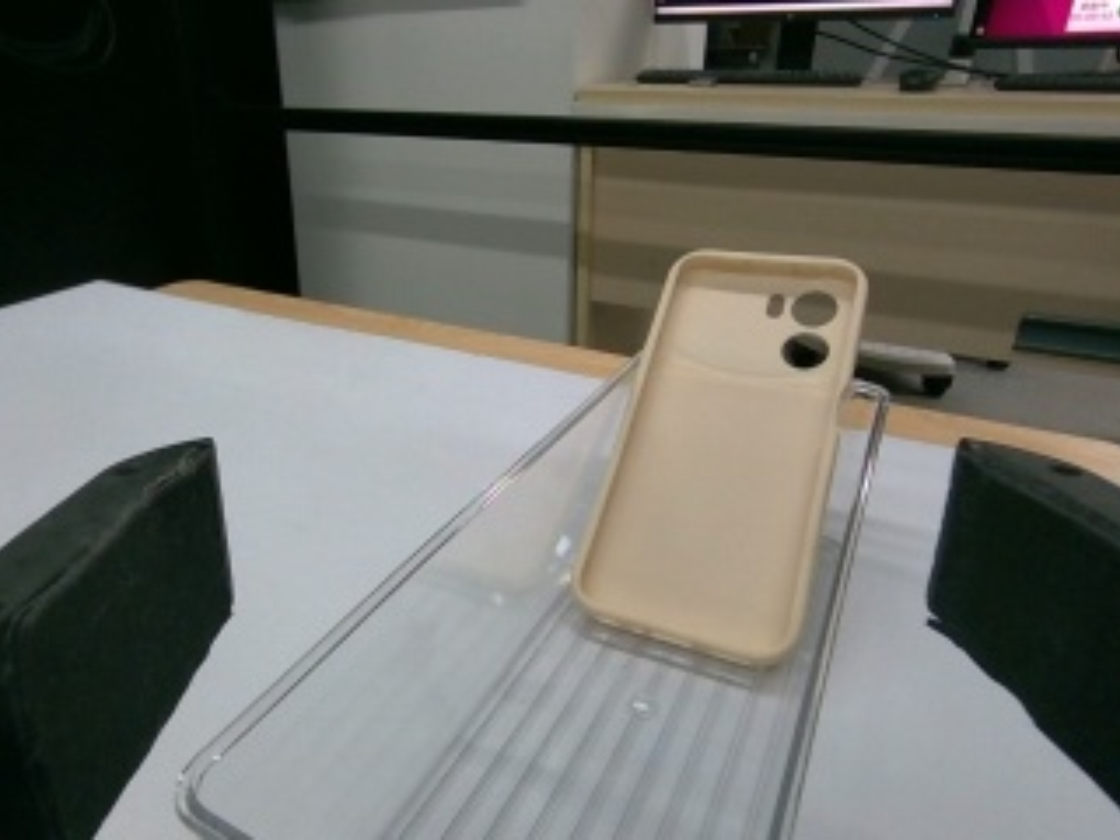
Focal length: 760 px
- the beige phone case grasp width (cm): 7.9
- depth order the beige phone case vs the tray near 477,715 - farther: beige phone case
